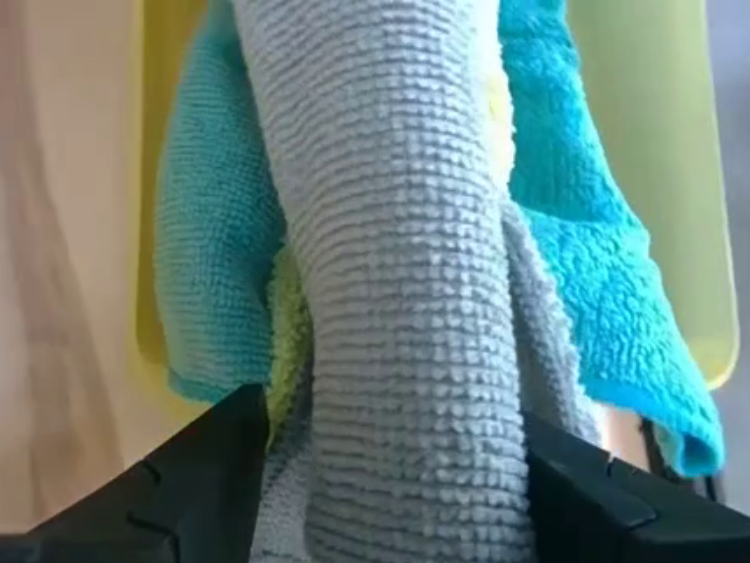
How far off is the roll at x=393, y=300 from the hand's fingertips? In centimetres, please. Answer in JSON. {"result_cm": 3.9}
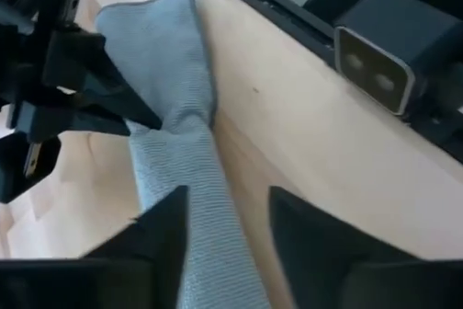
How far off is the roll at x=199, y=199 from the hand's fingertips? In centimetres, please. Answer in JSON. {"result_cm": 7.1}
